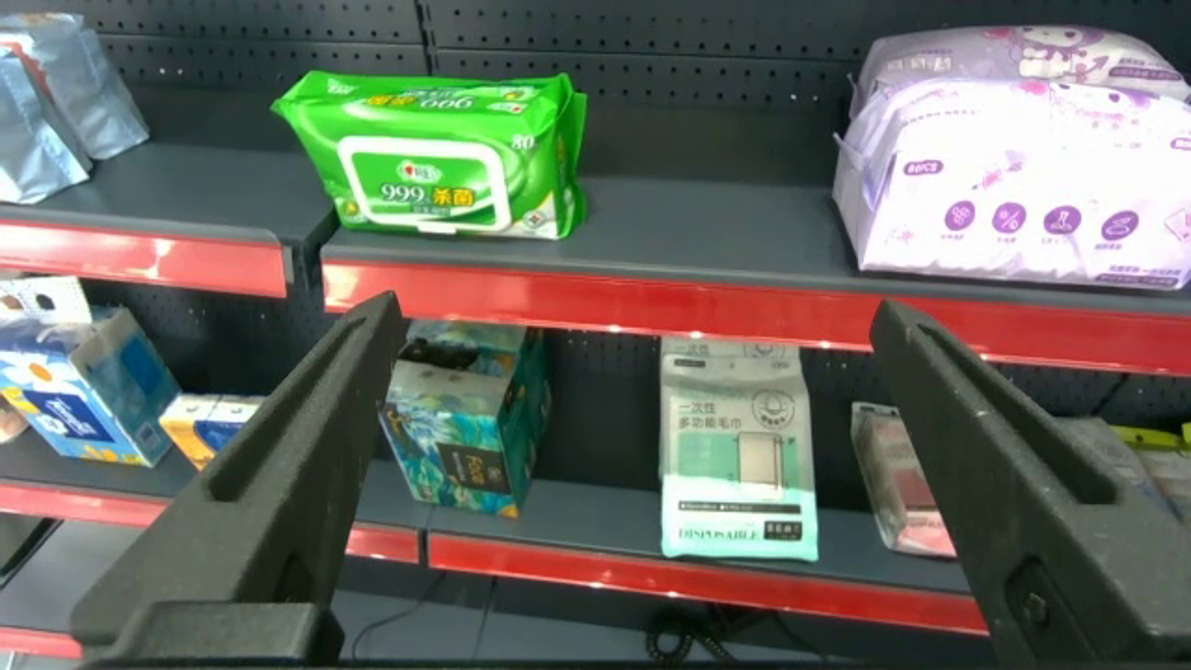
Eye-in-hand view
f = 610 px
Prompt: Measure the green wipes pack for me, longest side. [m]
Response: About 0.186 metres

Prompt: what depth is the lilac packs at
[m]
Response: About 0.363 metres

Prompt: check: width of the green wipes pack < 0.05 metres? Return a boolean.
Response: False

